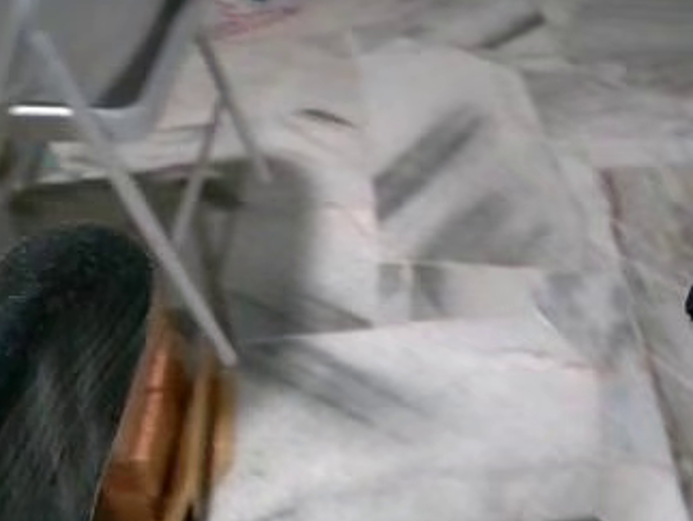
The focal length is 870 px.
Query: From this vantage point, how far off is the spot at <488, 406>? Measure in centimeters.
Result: ~106.3cm.
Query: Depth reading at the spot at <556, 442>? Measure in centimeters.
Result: ~102.0cm.
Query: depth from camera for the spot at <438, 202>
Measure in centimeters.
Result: ~135.7cm.
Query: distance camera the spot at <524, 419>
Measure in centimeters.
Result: ~104.7cm.
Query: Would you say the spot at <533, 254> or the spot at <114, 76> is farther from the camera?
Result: The spot at <533, 254>.
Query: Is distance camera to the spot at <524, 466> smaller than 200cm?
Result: Yes.
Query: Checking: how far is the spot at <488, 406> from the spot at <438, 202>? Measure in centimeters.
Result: ~39.8cm.
